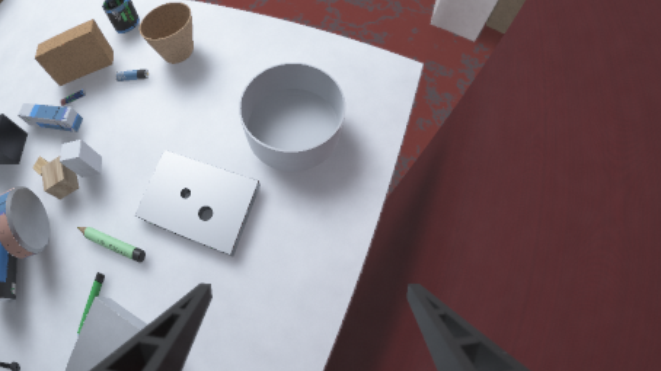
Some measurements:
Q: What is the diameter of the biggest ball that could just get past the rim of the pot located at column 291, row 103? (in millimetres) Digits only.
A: 110
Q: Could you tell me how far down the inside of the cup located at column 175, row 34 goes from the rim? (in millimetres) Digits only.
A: 59
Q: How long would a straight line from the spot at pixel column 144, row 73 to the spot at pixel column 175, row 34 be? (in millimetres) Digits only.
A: 82
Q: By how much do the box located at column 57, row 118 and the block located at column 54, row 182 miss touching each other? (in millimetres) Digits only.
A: 52
